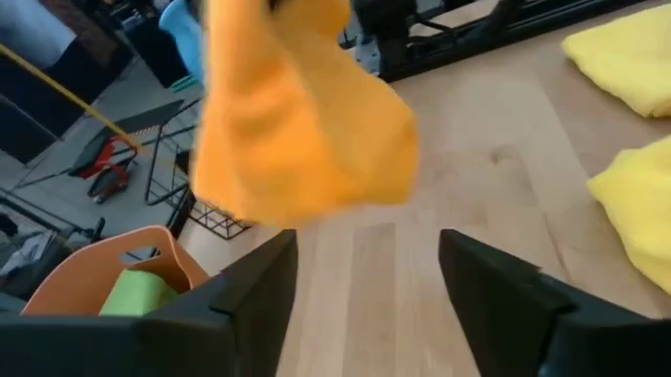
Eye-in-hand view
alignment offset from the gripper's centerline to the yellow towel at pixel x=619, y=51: 29.4 cm to the right, 7.4 cm up
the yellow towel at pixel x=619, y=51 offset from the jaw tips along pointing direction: 30.0 cm
